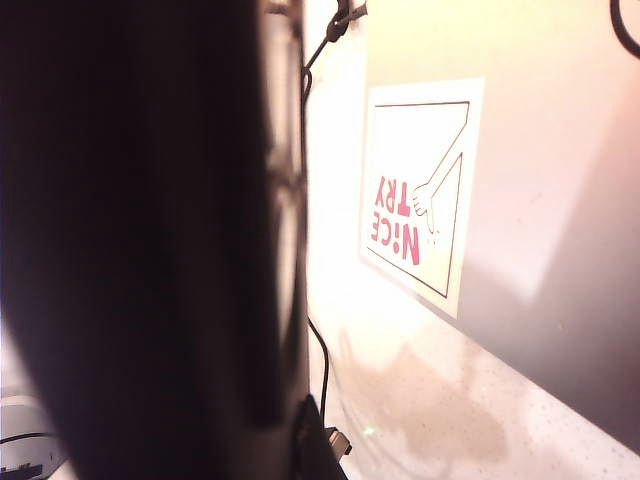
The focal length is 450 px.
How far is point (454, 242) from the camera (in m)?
0.178
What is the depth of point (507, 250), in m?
0.152
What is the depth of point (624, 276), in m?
0.114
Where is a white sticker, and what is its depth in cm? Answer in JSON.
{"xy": [420, 201], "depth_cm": 19.9}
